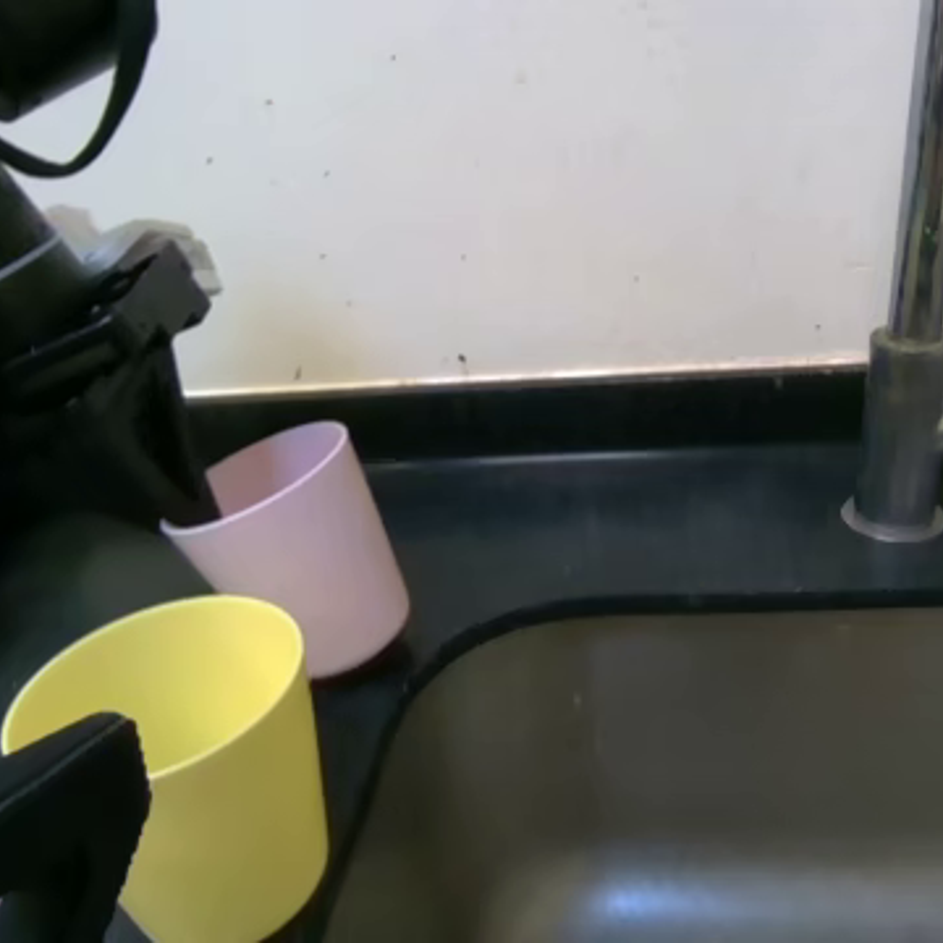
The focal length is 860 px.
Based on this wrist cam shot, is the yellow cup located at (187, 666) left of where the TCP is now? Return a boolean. True
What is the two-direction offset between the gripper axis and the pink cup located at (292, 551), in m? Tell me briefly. Move the gripper 0.097 m left and 0.087 m down.
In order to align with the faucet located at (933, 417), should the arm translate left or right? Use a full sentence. Relative to my fingers, the faucet located at (933, 417) is on my right.
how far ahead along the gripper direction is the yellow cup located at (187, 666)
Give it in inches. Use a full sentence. Looking down the gripper's axis, the fingertips are behind the yellow cup located at (187, 666) by 5.4 in.
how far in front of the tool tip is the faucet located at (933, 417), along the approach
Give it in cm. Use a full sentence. The approach depth from the fingertips to the faucet located at (933, 417) is about 28.4 cm.
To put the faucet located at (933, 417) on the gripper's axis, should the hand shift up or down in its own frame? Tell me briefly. It's down in the gripper's frame.
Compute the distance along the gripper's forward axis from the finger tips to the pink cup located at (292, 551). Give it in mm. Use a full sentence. The remaining forward travel before the fingers are even with the pink cup located at (292, 551) is 180 mm.
